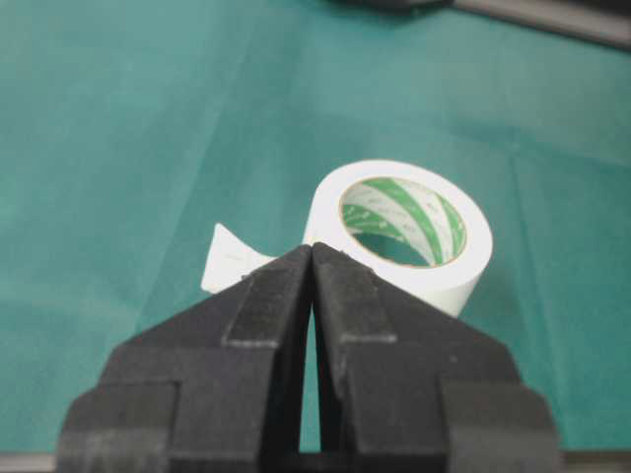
**Question:** Taking depth into account, what's the distance between the spot at (358, 211) and the spot at (122, 44), in inches? Answer in JSON.
**Answer:** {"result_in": 10.7}

**Question:** Tell me how far it is between the spot at (194, 252) and the spot at (524, 447). (Unit: inches) Answer in JSON.
**Answer:** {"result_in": 13.6}

**Question:** Which is nearest the camera out of the spot at (486, 306) and the spot at (524, 447)? Answer in JSON.
**Answer:** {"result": "spot at (524, 447)"}

